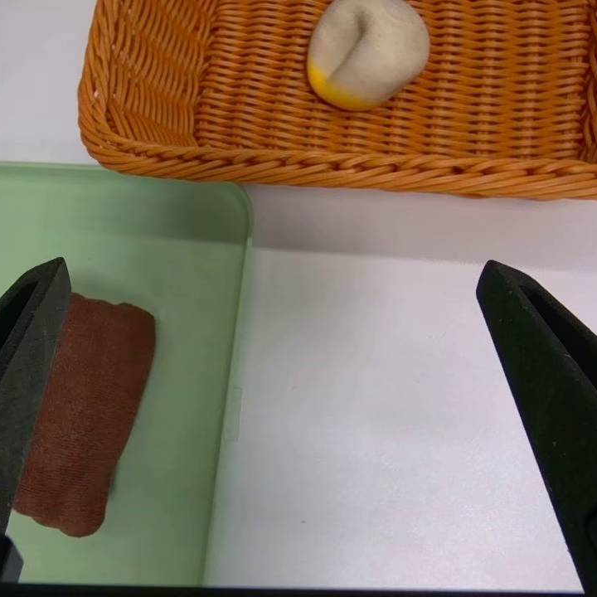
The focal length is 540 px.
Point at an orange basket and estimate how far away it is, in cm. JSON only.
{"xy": [575, 98], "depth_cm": 29.4}
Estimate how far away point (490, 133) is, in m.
0.302
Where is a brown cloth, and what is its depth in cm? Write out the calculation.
Pixel: (104, 353)
Endpoints: (57, 527), (118, 305)
Size in pixels = sqrt((118 - 57)**2 + (527 - 305)**2) = 230 px
Real size ~ 11.5 cm
Depth = focal length * real size / size in pixels = 540 * 11.5 / 230 = 27.0 cm
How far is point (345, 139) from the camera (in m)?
0.316
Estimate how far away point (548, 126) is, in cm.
29.4
